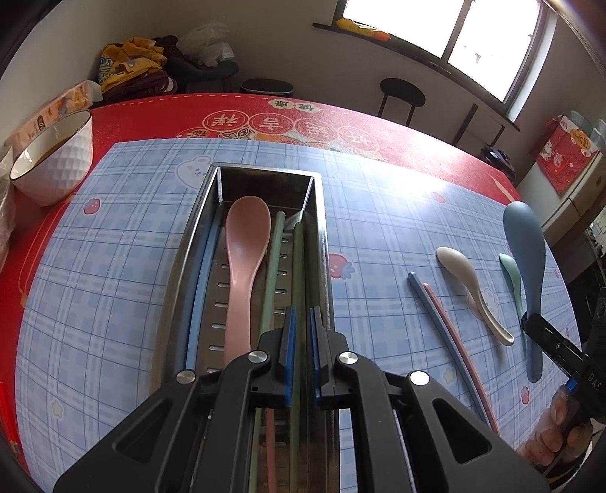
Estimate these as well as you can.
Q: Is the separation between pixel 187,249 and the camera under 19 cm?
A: yes
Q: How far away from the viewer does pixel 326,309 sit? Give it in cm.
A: 12.6 cm
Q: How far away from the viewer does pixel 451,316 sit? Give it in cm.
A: 18.6 cm
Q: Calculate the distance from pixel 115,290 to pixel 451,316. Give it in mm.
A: 297 mm
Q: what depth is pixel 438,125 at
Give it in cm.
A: 106.2 cm
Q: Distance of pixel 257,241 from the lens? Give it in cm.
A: 17.5 cm
